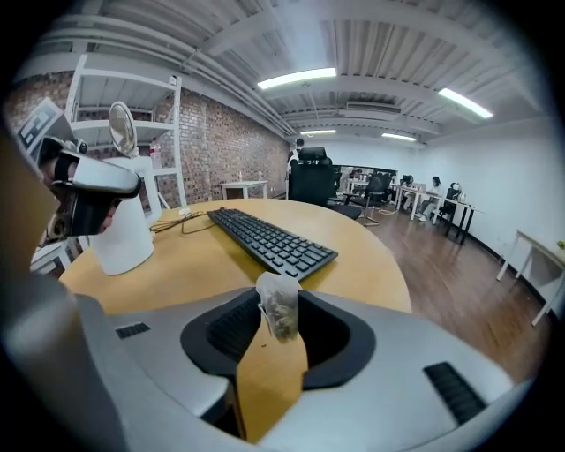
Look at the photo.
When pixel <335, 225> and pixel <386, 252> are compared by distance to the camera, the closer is pixel <386, 252>.
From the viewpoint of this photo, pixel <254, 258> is 0.23 m away.
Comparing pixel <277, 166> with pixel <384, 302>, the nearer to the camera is pixel <384, 302>.
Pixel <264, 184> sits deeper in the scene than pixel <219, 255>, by 2.54 m.
